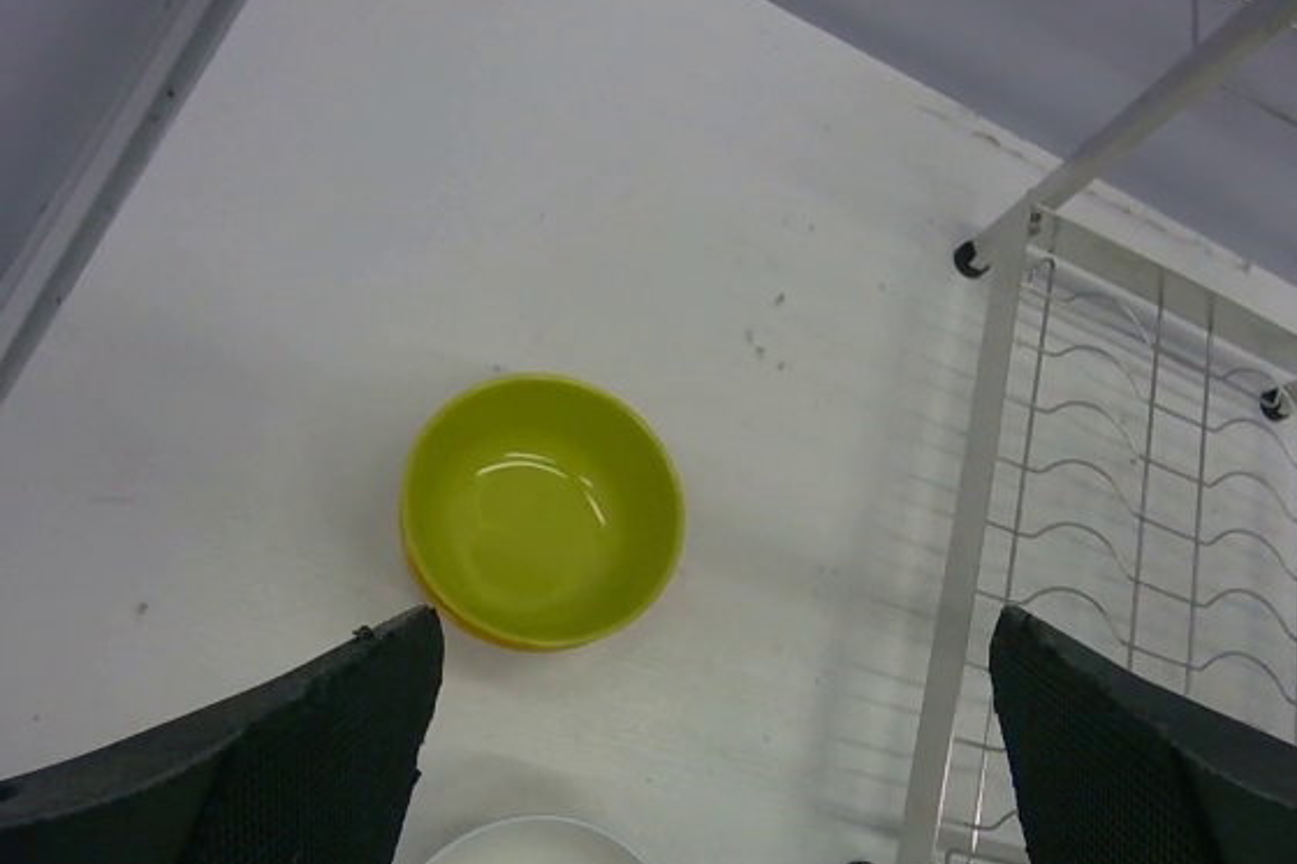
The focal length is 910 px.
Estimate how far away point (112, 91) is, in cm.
43.2
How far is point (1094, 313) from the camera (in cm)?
59.8
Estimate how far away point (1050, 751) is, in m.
0.121
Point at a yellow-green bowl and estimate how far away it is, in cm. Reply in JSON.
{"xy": [543, 508], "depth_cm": 40.2}
